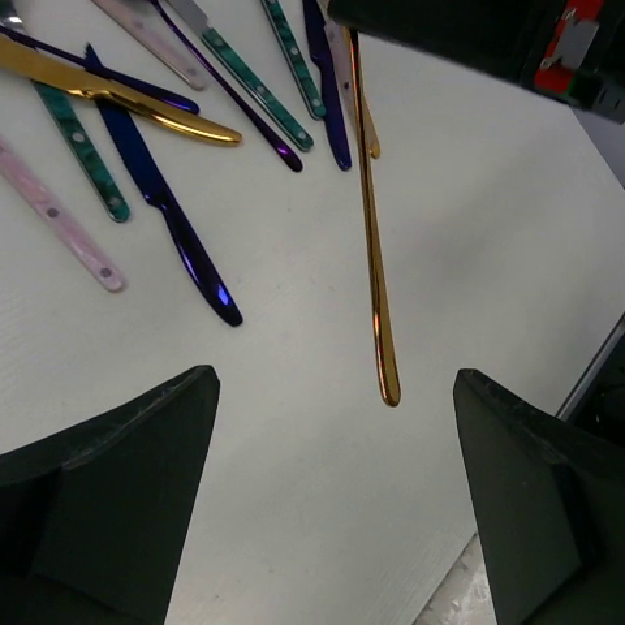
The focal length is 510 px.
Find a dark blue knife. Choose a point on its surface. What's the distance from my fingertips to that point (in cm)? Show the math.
Where the fingertips would meet: pixel (335, 378), depth ≈ 14.9 cm
Dark blue knife: pixel (132, 149), depth ≈ 33.5 cm
Ahead = object depth - fingertip depth = 33.5 - 14.9 = 18.6 cm
Right of the fingertips ≈ -14.2 cm
Down from the fingertips ≈ -13.1 cm
Total distance = sqrt(ahead^2 + right^2 + down^2) = sqrt(18.6^2 + (-14.2)^2 + (-13.1)^2) = 26.8 cm
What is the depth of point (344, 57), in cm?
43.6
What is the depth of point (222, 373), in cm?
33.5
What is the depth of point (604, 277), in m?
0.55
